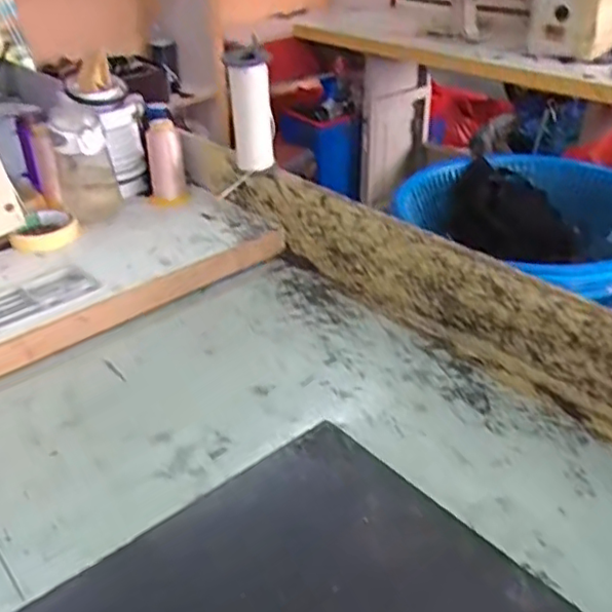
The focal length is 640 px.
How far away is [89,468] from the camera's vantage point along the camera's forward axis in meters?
0.56

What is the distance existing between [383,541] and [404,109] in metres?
2.06

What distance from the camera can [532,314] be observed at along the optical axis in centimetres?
61.1

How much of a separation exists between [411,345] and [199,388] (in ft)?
0.77

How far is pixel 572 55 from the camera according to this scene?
1.70 m

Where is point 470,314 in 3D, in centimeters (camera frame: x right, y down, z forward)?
(17.2, 0.9, 67.0)

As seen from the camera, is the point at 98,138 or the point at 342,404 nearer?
the point at 342,404

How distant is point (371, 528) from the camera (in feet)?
1.51

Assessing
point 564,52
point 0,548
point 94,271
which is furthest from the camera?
point 564,52

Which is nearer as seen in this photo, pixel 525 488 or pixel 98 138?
pixel 525 488

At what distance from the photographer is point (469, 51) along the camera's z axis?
189.1cm

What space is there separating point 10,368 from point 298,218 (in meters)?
0.39

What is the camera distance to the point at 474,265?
0.64 metres

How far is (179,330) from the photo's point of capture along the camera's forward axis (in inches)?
28.50

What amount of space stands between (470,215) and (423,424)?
0.94 metres

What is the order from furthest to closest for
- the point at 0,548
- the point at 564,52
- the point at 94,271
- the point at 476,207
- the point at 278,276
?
the point at 564,52 > the point at 476,207 > the point at 278,276 > the point at 94,271 > the point at 0,548

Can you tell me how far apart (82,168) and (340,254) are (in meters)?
0.37

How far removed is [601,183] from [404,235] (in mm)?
992

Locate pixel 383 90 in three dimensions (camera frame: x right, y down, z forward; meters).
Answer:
(0.268, -0.745, 2.222)

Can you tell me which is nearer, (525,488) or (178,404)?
(525,488)

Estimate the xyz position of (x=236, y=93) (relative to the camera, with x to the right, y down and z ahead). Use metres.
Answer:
(-0.082, -0.250, 0.755)

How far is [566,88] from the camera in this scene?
160.3 centimetres

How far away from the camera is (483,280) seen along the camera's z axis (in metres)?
0.64
